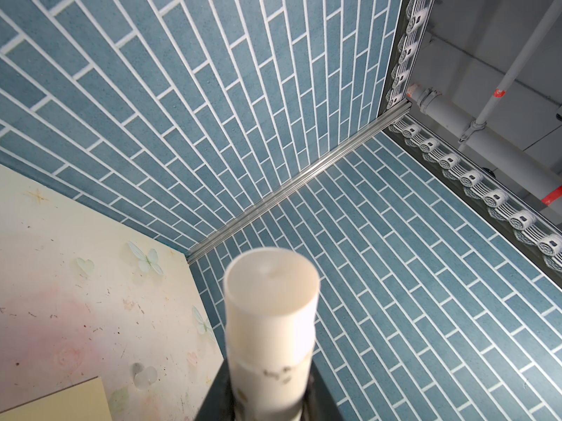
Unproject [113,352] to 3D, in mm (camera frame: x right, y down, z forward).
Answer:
(-269, 211, 344)

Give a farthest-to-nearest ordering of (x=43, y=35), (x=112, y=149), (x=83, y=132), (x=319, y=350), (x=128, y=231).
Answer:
(x=319, y=350)
(x=128, y=231)
(x=112, y=149)
(x=83, y=132)
(x=43, y=35)

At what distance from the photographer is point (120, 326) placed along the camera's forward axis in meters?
0.385

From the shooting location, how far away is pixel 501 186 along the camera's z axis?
746mm

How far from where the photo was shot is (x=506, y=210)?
715 millimetres

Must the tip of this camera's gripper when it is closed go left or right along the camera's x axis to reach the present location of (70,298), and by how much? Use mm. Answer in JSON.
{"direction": "left", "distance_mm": 316}

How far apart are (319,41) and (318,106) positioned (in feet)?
0.511

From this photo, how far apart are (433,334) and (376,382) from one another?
0.620ft

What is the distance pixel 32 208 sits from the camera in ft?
1.192

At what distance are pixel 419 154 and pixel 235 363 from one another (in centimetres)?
93.3

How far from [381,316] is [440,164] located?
1.624 ft

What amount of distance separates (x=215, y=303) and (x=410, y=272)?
612 mm

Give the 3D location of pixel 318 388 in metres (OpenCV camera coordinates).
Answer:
(0.012, 0.052, 0.071)

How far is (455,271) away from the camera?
673 mm

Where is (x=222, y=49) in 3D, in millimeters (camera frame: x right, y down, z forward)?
(-111, -277, 456)

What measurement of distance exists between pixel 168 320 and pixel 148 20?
0.533 m

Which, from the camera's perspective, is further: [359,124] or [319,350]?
[359,124]

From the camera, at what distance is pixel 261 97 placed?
1.876 ft

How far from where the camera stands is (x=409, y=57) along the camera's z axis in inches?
29.97

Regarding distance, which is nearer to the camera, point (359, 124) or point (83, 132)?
point (83, 132)

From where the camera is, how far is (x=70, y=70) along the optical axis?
356 mm

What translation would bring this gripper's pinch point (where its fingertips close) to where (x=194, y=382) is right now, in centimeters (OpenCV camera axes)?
(-18.1, 29.1, 38.6)

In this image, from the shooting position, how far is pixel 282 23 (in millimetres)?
486

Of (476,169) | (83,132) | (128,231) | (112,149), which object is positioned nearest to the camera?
(83,132)

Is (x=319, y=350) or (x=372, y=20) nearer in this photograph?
(x=372, y=20)

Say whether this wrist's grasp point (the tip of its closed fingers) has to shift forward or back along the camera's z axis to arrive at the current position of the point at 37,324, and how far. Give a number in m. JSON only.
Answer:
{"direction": "forward", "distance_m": 0.182}

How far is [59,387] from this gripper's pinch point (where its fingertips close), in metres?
0.339
